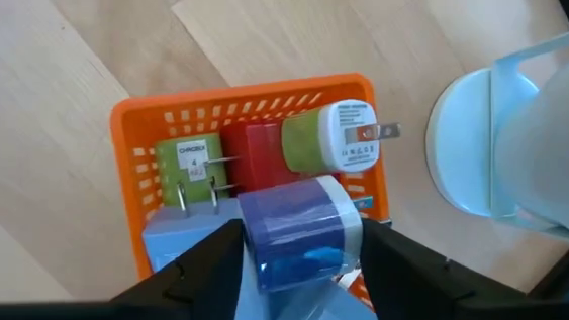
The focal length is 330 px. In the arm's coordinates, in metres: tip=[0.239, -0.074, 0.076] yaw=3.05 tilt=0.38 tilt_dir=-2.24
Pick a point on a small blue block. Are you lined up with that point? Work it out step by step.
Small blue block: pixel (299, 240)
Going straight down, the gripper lands at: (305, 233)
Gap right in the picture ≈ -0.006 m
Gap up in the picture ≈ 0.000 m
Picture right, in the arm's axes = (cos(yaw), sin(yaw)) = (cos(3.05), sin(3.05)) = (-0.996, 0.091)
Picture up, in the arm's axes = (-sin(yaw), cos(yaw)) = (-0.091, -0.996)
Move = gap right × picture right + gap up × picture up = -0.006 × (-0.996, 0.091) + 0.000 × (-0.091, -0.996) = (0.006, -0.001) m
New position = tip + move = (0.239, -0.074) + (0.006, -0.001) = (0.245, -0.075) m
Length of the move = √(0.006² + (-0.001)²) = 0.006 m
Lined up (within 0.02 m)? 0.006 < 0.02, so yes
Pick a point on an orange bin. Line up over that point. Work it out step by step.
Orange bin: pixel (144, 125)
Going straight down, the gripper lands at: (305, 233)
Gap right in the picture ≈ -0.058 m
Gap up in the picture ≈ 0.039 m
Picture right, in the arm's axes = (cos(yaw), sin(yaw)) = (cos(3.05), sin(3.05)) = (-0.996, 0.091)
Picture up, in the arm's axes = (-sin(yaw), cos(yaw)) = (-0.091, -0.996)
Move = gap right × picture right + gap up × picture up = -0.058 × (-0.996, 0.091) + 0.039 × (-0.091, -0.996) = (0.054, -0.044) m
New position = tip + move = (0.239, -0.074) + (0.054, -0.044) = (0.293, -0.118) m
Length of the move = √(0.054² + (-0.044)²) = 0.070 m
Lined up to begin with (within 0.02 m)? 0.070 ≥ 0.02, so no
